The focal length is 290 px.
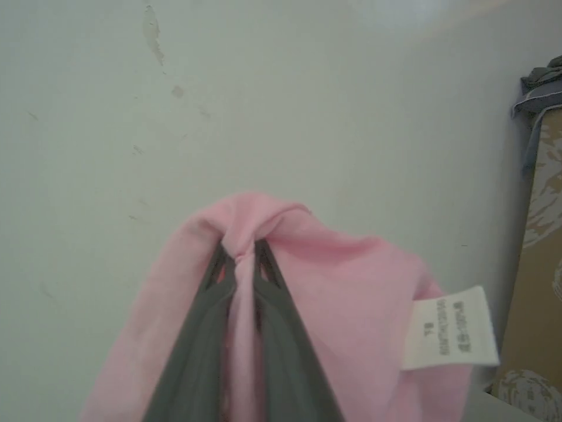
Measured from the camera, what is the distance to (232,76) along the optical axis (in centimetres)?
40.3

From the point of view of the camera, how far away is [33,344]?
32.1 cm

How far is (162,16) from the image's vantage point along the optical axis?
1.149 feet

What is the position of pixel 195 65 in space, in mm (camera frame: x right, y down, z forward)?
(-117, -199, 377)

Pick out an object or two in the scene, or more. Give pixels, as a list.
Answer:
- garment (347,304)
- label (448,328)

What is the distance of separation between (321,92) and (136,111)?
0.286m

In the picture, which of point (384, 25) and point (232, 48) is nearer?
point (232, 48)

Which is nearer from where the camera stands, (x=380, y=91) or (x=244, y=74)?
(x=244, y=74)

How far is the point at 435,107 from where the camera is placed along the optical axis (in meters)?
0.590

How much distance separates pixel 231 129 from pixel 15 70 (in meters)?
0.266

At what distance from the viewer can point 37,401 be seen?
327 millimetres

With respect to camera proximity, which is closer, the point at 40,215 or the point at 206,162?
the point at 40,215

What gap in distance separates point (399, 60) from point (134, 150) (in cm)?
48.4

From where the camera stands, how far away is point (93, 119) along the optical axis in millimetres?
329

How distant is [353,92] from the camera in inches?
19.61

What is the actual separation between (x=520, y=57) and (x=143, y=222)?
0.898 meters

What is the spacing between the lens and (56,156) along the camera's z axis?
0.315m

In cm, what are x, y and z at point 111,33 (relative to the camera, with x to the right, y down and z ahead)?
(-20.8, -21.9, 32.4)
